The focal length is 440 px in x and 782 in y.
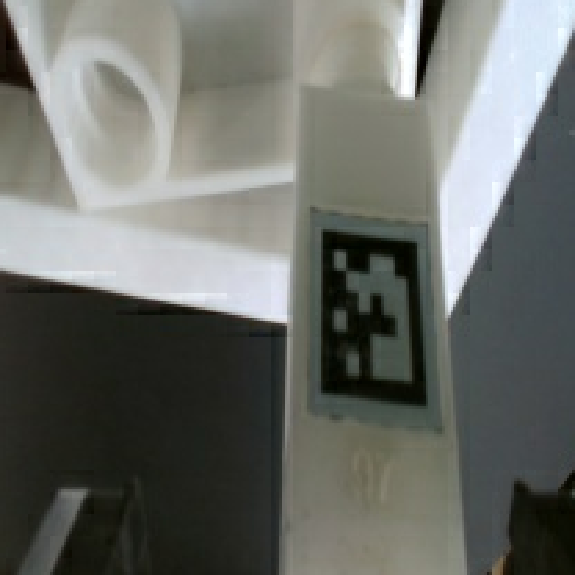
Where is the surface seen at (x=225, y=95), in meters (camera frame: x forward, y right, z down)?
(0.143, -0.020, -0.035)

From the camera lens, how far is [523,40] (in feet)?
0.369

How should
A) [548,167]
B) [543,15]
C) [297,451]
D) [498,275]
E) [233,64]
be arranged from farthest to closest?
[498,275]
[548,167]
[233,64]
[543,15]
[297,451]

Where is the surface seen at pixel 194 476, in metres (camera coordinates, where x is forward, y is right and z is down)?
(0.270, -0.057, 0.066)

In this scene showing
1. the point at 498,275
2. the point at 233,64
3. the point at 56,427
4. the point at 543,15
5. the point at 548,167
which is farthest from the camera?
the point at 56,427

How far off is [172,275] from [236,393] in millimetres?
93

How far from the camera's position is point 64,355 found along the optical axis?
0.711 ft

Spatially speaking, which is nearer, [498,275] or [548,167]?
[548,167]

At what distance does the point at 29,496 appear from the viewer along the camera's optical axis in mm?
278

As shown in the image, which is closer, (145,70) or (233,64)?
(145,70)

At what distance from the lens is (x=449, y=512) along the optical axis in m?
0.075

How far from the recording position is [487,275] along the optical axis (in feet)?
0.639

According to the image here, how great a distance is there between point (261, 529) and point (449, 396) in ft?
0.791

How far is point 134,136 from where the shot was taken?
13.7 cm

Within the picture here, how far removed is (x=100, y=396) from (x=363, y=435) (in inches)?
7.53

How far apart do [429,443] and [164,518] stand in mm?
251

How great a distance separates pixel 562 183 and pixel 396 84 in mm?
103

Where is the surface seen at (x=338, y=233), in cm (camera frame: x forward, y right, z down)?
(8.8, 1.0, -0.6)

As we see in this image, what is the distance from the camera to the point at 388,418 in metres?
0.079

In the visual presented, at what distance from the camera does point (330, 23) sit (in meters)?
0.108

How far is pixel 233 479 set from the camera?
0.272m

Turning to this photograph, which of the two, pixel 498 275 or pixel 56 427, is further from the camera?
pixel 56 427
